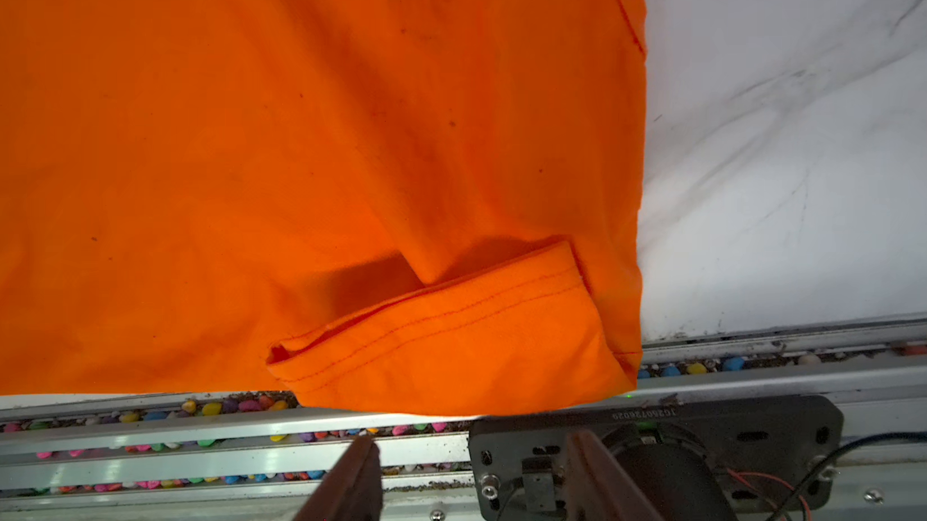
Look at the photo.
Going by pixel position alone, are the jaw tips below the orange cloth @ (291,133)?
Yes.
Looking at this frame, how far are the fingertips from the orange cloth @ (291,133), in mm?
151mm.
